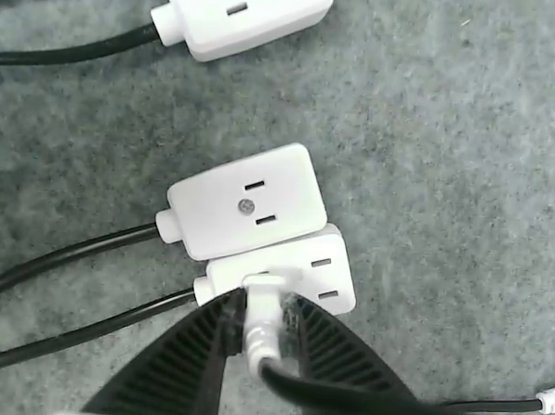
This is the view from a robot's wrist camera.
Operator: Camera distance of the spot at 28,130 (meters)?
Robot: That's 0.14 meters.
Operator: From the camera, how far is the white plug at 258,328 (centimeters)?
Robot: 11 centimeters or so.
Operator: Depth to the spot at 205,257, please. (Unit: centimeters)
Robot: Somewhere near 14 centimeters.
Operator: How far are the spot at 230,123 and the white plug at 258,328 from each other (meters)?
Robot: 0.07 meters or so.
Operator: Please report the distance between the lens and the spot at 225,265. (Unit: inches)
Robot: Estimated at 5 inches.
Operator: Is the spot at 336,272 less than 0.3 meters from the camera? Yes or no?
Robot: yes
